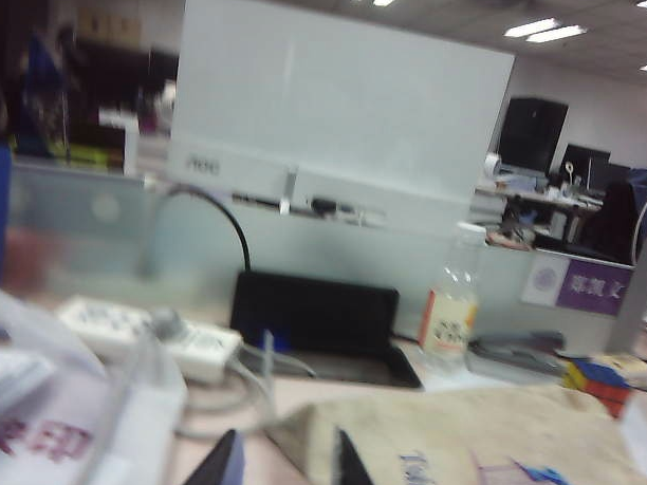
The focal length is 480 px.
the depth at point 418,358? It's roughly 66.6 centimeters from the lens.
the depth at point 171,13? It's roughly 511.5 centimeters from the lens.
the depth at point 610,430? It's roughly 48.5 centimeters from the lens.
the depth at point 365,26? It's roughly 77.1 centimeters from the lens.
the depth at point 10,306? It's roughly 47.5 centimeters from the lens.
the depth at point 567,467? It's roughly 42.4 centimeters from the lens.
